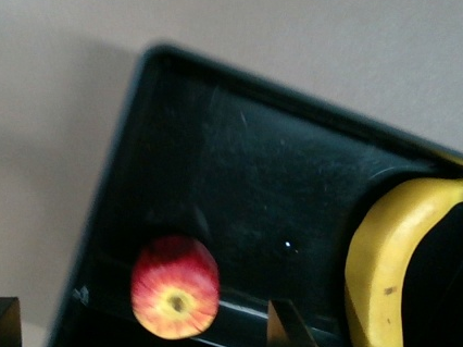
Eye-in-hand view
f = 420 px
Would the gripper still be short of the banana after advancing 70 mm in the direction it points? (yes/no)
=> Yes
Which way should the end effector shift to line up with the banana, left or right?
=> Right
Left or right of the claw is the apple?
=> Right
